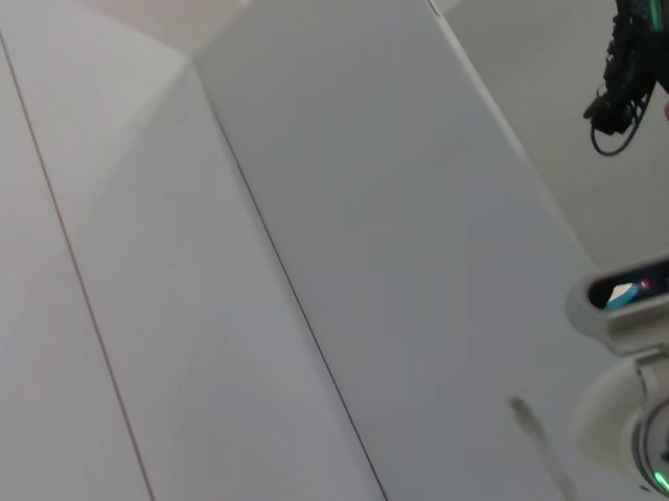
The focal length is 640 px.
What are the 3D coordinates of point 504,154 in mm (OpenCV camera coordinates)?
(212, -118, 766)

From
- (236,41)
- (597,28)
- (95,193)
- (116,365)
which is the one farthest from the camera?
(597,28)

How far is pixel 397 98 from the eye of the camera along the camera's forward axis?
0.837 metres

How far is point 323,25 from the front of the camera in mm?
903

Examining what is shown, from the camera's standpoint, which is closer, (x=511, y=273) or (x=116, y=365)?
(x=116, y=365)

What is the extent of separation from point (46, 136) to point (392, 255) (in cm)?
42.7

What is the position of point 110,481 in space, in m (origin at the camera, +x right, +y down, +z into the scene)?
(-0.177, 0.187, 0.526)

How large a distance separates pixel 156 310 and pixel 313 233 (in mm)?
282

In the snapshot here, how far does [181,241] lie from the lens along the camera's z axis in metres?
0.764

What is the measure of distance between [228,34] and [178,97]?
14.0 centimetres

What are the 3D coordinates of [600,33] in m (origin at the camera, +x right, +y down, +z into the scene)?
(0.623, -0.502, 1.468)

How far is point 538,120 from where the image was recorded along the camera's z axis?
4.999 ft

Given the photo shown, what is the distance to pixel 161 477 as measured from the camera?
56.9 cm

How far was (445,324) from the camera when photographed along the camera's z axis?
785mm

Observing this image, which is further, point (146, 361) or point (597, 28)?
point (597, 28)

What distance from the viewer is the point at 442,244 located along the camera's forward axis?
793 mm

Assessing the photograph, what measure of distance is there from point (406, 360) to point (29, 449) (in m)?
0.458

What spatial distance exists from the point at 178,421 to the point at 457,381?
34.0cm

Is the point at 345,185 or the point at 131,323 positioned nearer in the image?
the point at 131,323

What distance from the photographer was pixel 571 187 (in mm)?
1472

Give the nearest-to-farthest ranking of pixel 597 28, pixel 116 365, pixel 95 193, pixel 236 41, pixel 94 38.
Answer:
pixel 116 365
pixel 95 193
pixel 94 38
pixel 236 41
pixel 597 28

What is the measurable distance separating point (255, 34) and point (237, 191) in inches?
9.58

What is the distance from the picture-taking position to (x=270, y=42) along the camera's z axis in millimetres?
949
